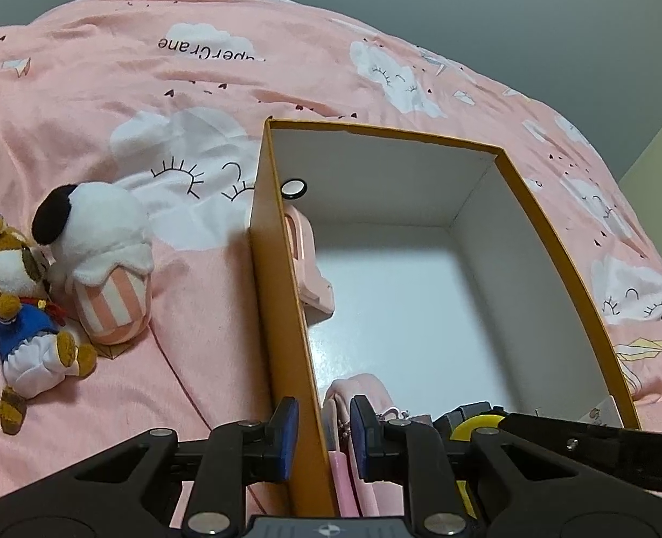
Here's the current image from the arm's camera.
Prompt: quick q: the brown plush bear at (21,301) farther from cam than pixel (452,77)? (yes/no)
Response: No.

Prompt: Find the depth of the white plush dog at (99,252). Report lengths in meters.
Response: 0.221

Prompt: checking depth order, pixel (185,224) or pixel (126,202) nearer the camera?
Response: pixel (126,202)

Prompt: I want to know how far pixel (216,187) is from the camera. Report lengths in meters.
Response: 0.369

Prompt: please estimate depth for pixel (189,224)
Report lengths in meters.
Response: 0.326

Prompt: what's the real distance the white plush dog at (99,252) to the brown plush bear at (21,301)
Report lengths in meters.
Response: 0.062

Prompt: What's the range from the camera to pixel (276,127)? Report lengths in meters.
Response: 0.276

